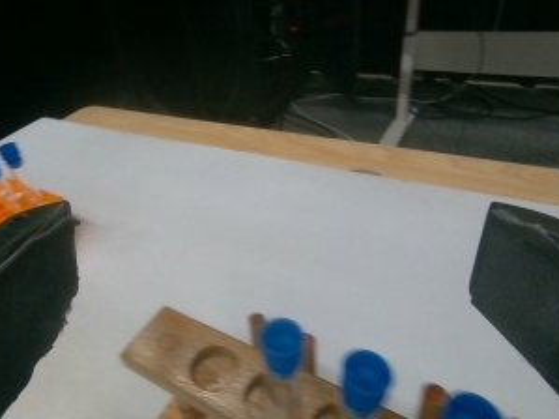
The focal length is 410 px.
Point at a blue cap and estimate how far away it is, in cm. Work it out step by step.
Pixel: (283, 333)
Opposite edges: (281, 318), (281, 376)
Apparent span = 376 - 318 = 58 px
True span: about 2.0 cm
Depth = focal length * true span / apparent span = 410 * 2.0 / 58 = 14.1 cm
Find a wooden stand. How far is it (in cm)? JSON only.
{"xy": [202, 365], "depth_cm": 19.1}
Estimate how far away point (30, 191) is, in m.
0.377
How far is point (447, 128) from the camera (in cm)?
167.1
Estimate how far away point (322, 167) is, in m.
0.457
